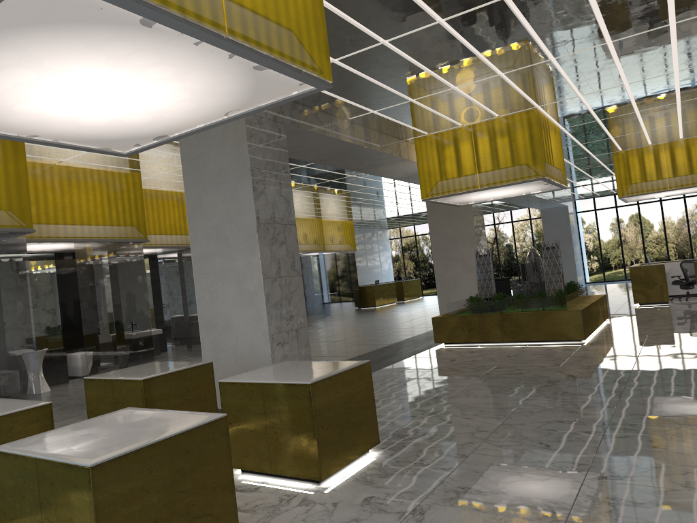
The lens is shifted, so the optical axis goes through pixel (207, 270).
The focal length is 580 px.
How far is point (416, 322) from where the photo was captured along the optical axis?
2479 cm

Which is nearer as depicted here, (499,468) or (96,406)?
(499,468)

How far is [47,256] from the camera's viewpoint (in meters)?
16.9

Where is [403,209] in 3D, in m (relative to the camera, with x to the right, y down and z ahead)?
(11.75, -3.65, 34.79)

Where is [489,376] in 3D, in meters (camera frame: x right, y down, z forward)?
(5.52, 2.09, 11.40)

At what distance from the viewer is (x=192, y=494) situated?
468 centimetres

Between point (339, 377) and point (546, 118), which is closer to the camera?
point (339, 377)

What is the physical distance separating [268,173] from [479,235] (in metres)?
13.7

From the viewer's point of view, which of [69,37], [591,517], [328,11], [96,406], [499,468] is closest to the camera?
[69,37]

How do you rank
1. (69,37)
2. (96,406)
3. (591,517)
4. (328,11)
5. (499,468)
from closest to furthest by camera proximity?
(69,37) < (591,517) < (499,468) < (328,11) < (96,406)

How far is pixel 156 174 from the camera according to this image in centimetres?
1750

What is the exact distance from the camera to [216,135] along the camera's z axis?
427 inches

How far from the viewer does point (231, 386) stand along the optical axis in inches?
273

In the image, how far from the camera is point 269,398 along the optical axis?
6.60 metres

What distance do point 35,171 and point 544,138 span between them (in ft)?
42.0

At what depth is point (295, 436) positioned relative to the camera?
6398mm

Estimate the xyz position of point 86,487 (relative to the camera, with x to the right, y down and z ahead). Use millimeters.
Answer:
(-837, 1492, 3984)

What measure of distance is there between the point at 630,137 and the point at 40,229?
19.5 metres

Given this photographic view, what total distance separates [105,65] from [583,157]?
942 inches

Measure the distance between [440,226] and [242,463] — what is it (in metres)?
17.4

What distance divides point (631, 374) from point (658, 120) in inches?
441

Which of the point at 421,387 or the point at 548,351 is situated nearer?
the point at 421,387

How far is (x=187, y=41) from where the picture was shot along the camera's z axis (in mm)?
4417
